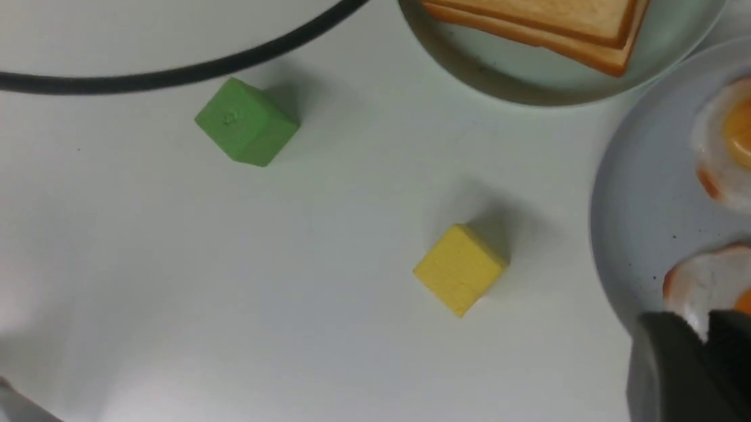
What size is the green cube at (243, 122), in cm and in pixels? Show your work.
Physical size ≈ 4.7 cm
Edges: (214, 96), (277, 153)
Apparent size = √((277 - 214)² + (153 - 96)²) = 85 px
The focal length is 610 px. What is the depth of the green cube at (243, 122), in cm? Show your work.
Distance from the camera = focal length · physical size / apparent size = 610 · 4.7 / 85 = 33.7 cm
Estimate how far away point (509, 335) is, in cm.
34.5
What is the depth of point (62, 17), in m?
0.411
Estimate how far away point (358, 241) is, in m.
0.365
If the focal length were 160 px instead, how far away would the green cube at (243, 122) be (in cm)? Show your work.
Distance from the camera = focal length · physical size / apparent size = 160 · 4.7 / 85 = 8.8 cm
